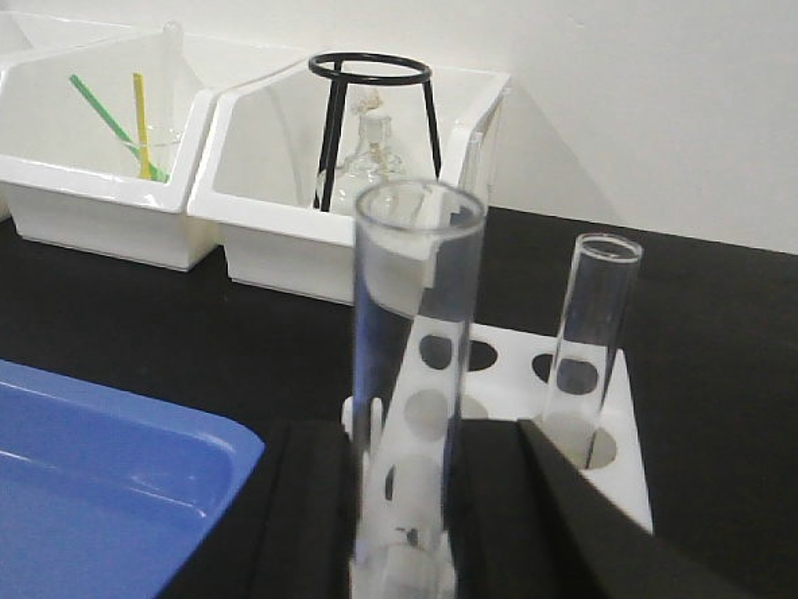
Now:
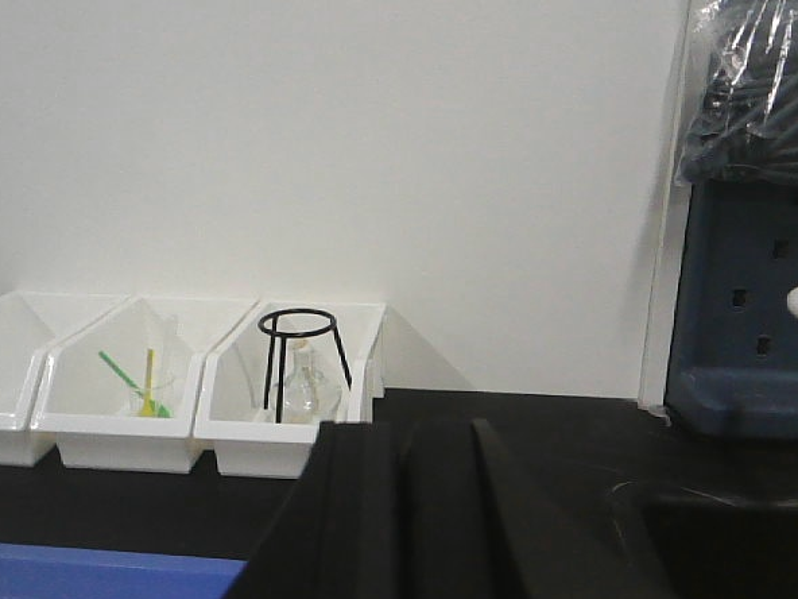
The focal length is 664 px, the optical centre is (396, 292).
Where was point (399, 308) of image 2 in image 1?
[528, 83]
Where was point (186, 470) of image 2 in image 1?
[183, 266]
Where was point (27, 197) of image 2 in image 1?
out of view
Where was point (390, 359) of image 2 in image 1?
[504, 161]
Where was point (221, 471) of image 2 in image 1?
[233, 276]
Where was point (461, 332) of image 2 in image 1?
[621, 132]
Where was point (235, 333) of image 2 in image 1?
[275, 77]
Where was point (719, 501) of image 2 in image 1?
out of view
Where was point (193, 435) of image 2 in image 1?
[186, 210]
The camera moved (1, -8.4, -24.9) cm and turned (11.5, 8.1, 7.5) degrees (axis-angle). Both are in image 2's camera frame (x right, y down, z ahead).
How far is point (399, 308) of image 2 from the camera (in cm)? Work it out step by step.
Match in image 1: (528, 83)
Lens distortion: small
Without the rotation = (528, 83) rotated by (-11.5, -8.1, -7.5) degrees = (411, 216)
Parallax in y = 216 − 308 = -92 px
Pixels from centre = 216 − 292 = -76 px
Depth = (focal length × move down − pixels from centre × move ahead) / parallax = (664 × (-8.4) − (-76) × (-24.9)) / (-92) = (-5577.6 − 1892.4) / (-92) = -7470 / (-92) = 81.2 cm
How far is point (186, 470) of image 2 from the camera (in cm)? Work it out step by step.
Match in image 1: (183, 266)
Lens distortion: small
Without the rotation = (183, 266) rotated by (-11.5, -8.1, -7.5) degrees = (76, 439)
Parallax in x = 76 − 186 = -110 px
Pixels from centre = 76 − 396 = -320 px
Depth = (focal length × move right − pixels from centre × move ahead) / parallax = (664 × 1 − (-320) × (-24.9)) / (-110) = (664 − 7968) / (-110) = -7304 / (-110) = 66.4 cm
